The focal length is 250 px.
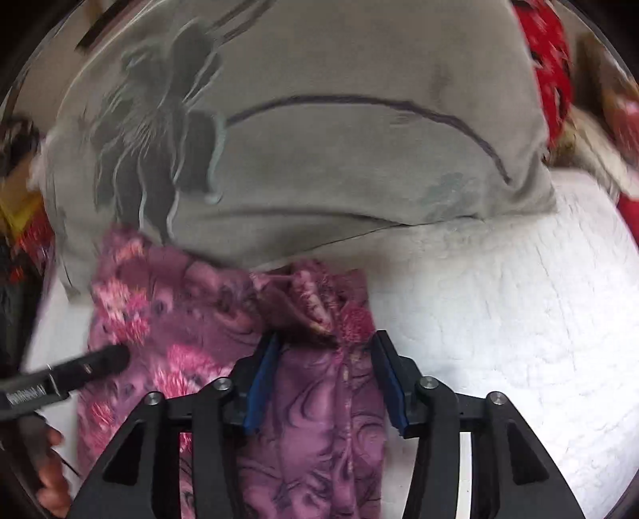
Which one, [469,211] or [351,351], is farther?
[469,211]

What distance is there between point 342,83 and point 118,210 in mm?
189

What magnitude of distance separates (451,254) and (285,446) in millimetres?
135

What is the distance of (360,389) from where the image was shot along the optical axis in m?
0.093

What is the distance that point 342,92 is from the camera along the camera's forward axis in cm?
9.1

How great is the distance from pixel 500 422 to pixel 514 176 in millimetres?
139

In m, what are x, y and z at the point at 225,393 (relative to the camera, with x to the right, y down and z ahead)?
(-0.032, 0.039, 0.068)

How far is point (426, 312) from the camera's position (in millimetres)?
121

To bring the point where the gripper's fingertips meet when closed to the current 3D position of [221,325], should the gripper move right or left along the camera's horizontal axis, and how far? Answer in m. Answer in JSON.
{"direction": "left", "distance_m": 0.050}

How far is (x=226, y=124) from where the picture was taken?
10.6 centimetres

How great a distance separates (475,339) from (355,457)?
8.2 cm

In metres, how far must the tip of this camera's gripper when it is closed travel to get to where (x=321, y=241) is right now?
0.061

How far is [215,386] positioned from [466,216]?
17.0 centimetres

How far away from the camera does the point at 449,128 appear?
95 millimetres

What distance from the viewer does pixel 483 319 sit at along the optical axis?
0.110 m

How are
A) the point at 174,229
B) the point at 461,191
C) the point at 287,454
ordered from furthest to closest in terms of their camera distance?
1. the point at 174,229
2. the point at 461,191
3. the point at 287,454

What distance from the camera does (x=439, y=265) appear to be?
13.4 cm

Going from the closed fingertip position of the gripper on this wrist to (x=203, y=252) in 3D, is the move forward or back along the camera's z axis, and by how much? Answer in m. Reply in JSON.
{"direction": "forward", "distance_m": 0.025}

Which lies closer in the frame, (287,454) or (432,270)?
(287,454)

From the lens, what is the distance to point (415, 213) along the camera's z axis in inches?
5.42

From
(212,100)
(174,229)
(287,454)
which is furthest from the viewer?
(174,229)

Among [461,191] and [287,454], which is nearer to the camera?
[287,454]

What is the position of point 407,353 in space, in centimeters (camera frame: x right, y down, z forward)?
(4.1, 4.0, 11.2)

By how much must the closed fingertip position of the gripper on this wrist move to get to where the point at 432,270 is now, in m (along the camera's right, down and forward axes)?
(0.062, -0.038, 0.004)

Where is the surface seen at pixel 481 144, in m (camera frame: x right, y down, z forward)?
(0.085, -0.069, 0.098)

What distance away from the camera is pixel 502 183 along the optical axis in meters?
0.115

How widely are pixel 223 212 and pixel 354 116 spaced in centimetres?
9.2
